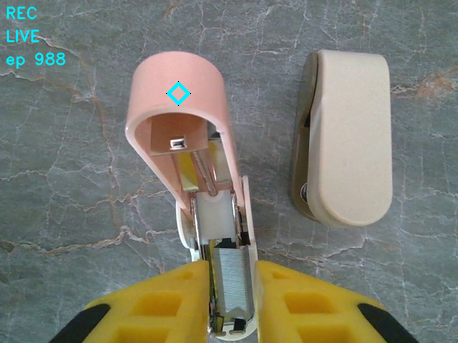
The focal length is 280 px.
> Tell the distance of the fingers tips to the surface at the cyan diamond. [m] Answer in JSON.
{"result_m": 0.064}
